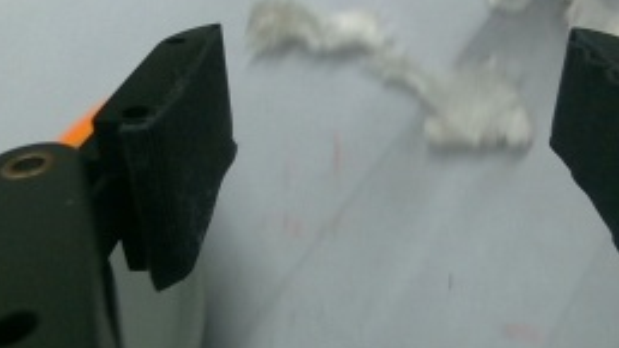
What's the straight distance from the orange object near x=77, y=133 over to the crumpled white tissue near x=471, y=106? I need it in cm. 18.6 cm
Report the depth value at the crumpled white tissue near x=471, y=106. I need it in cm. 23.5 cm
